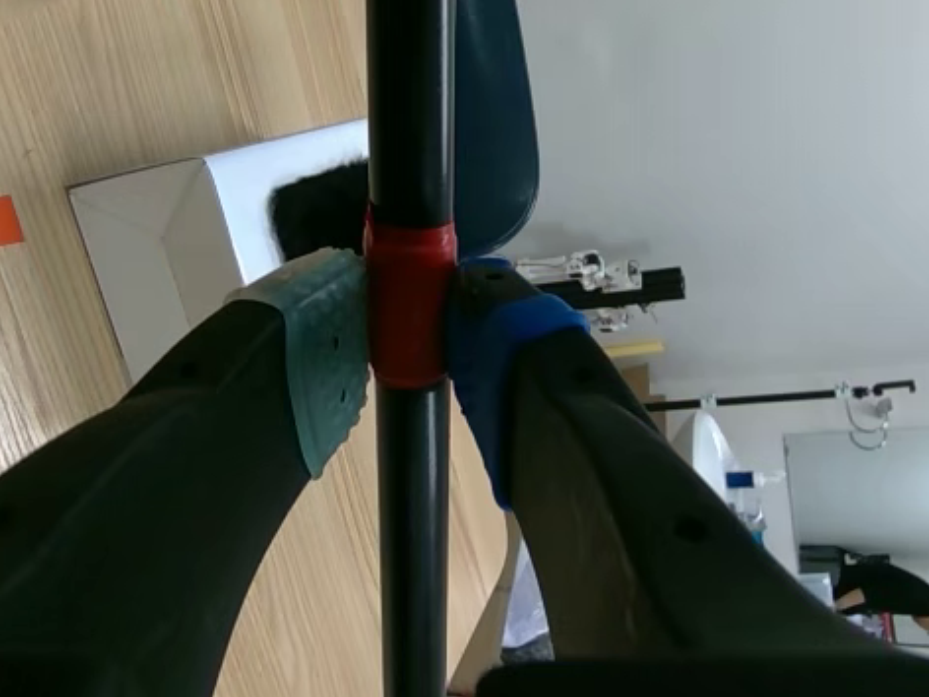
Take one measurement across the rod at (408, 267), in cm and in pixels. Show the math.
Physical size ≈ 1.3 cm
Endpoints: (367, 267), (451, 267)
Apparent size = 451 − 367 = 84 px
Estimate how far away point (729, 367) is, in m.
2.478
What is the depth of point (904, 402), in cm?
232.8
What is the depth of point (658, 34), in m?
1.430
